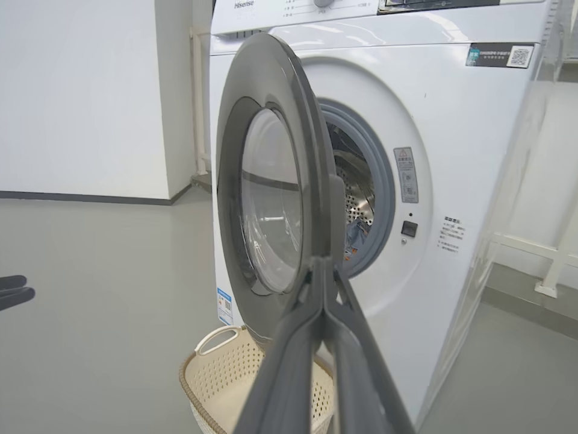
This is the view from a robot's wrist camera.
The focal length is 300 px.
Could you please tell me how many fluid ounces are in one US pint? 16 fluid ounces
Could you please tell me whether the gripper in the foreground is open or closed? The gripper appears to be closed, with its fingertips together.
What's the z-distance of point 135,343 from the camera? 782 millimetres
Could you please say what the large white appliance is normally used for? It is normally used for washing clothes.
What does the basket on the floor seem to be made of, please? It seems to be made of plastic.
